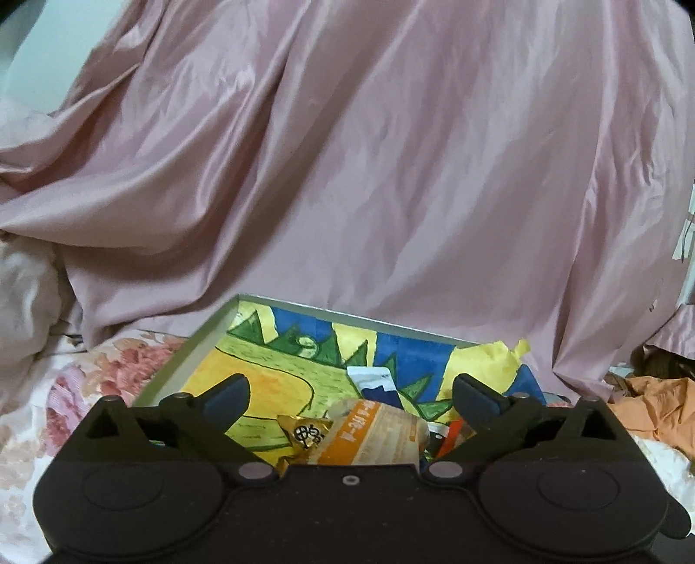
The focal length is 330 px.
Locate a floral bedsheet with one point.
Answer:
(65,391)

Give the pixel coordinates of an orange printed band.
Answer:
(351,435)

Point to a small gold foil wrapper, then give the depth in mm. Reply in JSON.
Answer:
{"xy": [304, 430], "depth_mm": 234}

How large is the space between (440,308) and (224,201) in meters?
0.354

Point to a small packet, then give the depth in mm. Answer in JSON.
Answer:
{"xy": [375, 382], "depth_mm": 311}

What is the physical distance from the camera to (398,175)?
439mm

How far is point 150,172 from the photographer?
10.56 inches

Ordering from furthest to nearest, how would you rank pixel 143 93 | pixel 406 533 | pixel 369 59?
pixel 369 59, pixel 143 93, pixel 406 533

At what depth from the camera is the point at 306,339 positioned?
1.240ft

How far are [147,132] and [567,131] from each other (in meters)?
0.593

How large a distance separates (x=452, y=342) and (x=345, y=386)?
0.156m

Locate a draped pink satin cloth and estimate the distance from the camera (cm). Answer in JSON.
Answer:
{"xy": [369, 174], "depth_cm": 45.0}

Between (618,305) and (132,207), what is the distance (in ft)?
2.443

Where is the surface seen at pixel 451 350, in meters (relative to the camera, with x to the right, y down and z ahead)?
(0.126, 0.064, 0.389)

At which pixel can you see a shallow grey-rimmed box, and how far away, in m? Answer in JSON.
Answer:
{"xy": [191, 347], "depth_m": 0.282}

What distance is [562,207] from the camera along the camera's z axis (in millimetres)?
425

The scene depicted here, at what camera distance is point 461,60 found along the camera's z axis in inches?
14.00

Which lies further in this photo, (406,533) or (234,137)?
(234,137)

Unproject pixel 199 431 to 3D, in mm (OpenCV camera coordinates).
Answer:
(-39, 34, 72)

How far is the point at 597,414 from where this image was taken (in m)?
0.072

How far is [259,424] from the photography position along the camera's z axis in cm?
24.6

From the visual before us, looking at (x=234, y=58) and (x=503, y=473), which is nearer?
(x=503, y=473)

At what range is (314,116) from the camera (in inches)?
13.96
